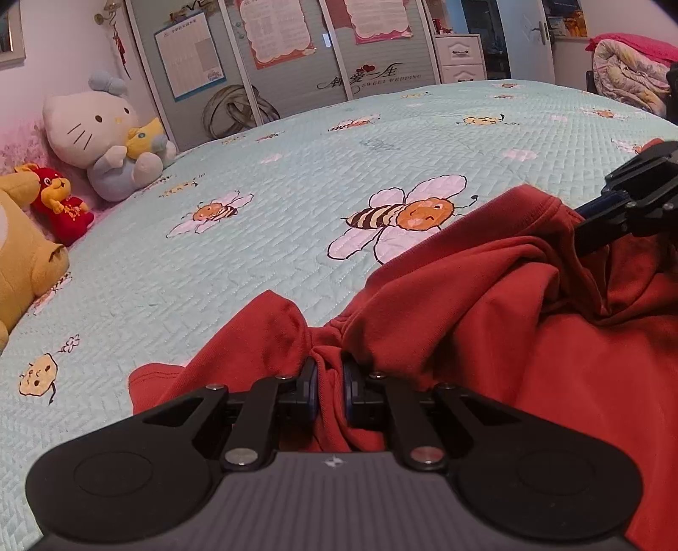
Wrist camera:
Behind the pale green quilted bedspread at (237, 272), at a greater camera distance, sits the point at (330, 82), by 1609 mm.
Behind the red garment at (508, 321), at a greater camera distance, sits the point at (498, 81), by 990 mm.
Behind the point at (411, 342), at a greater camera distance, sits the point at (515, 90), by 742 mm.
Behind the point at (461, 367), at a greater camera distance, sits the point at (589, 232), by 28 mm.
Looking through the camera, the point at (565, 412) is about 110 mm away.
